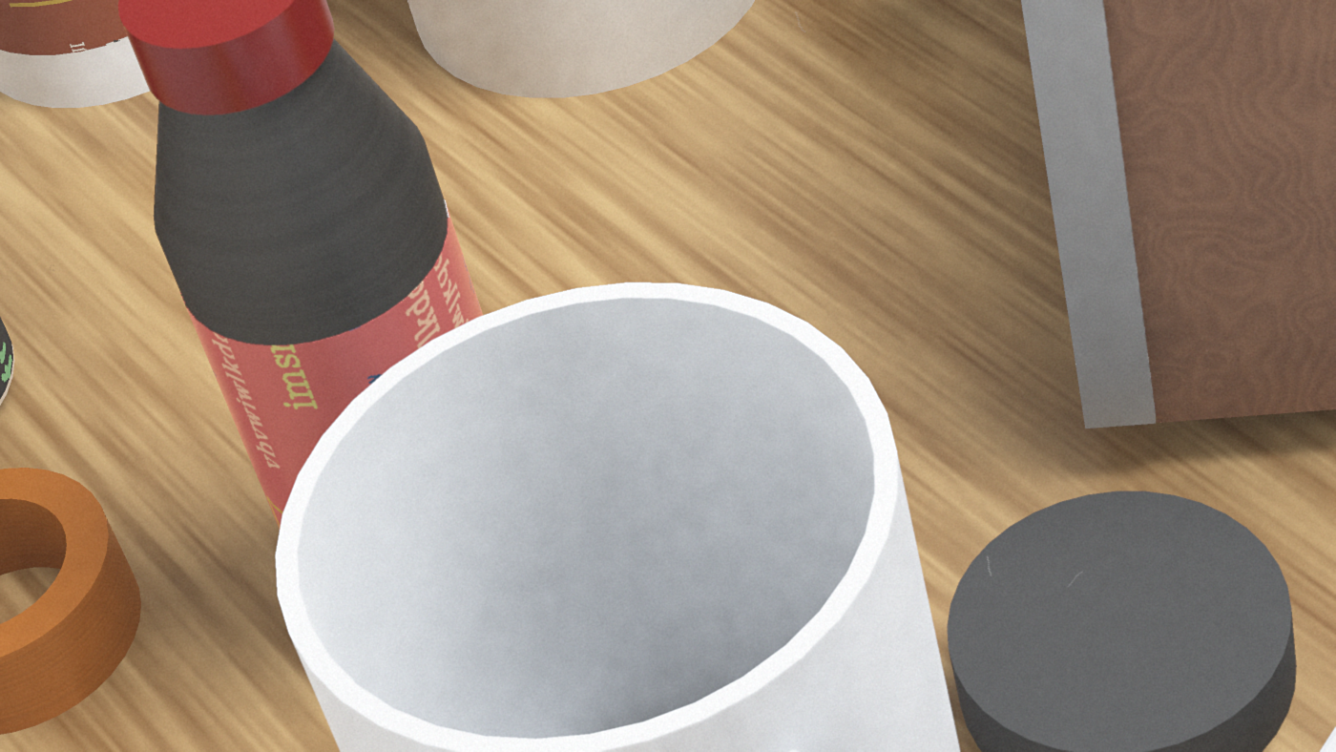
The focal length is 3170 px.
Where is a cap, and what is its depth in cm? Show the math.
Position in the image: (1123, 631)
Opposite edges: (948, 621), (1292, 621)
Span in the image = 1292 - 948 = 344 px
Actual span ≈ 5.5 cm
Distance = focal length * actual span / span in the image = 3170 * 5.5 / 344 = 50.7 cm
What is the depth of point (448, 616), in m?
0.488
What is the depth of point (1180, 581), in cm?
51.3
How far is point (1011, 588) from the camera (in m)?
0.519
